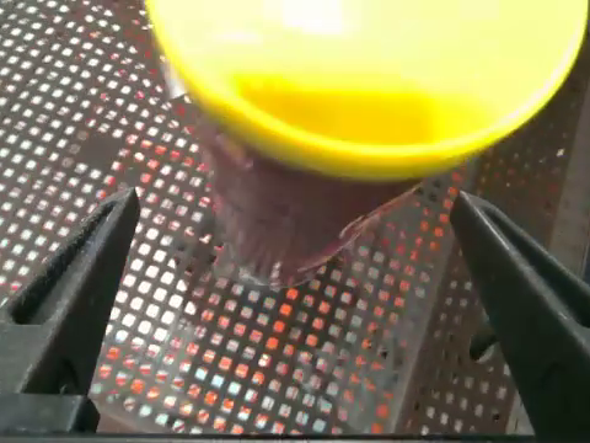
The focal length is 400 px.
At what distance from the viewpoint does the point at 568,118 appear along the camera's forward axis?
9.09 inches

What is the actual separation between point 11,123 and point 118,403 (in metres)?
0.202

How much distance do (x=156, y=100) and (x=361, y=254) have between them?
178mm

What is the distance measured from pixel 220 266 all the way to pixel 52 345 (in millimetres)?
185

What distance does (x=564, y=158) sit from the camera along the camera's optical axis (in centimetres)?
22.2

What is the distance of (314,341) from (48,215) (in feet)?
0.624

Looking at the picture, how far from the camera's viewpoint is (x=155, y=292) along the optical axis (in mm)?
248

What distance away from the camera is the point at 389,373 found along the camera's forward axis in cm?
25.0

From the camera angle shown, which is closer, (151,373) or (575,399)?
(575,399)

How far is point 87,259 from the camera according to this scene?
0.090 m

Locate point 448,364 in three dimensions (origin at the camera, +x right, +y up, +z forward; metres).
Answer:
(0.086, -0.081, 0.232)

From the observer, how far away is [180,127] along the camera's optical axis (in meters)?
0.276

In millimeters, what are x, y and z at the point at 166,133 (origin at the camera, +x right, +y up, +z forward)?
(-90, 62, 276)

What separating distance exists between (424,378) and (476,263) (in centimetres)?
15.3

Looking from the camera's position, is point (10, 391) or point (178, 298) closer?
point (10, 391)

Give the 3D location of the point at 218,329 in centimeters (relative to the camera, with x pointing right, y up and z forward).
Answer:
(-4.8, -6.7, 24.7)

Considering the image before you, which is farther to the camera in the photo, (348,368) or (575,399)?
(348,368)

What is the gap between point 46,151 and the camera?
0.263 m

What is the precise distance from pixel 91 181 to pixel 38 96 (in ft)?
0.253

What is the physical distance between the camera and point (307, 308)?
0.836 ft

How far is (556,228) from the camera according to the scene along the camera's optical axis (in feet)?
0.681
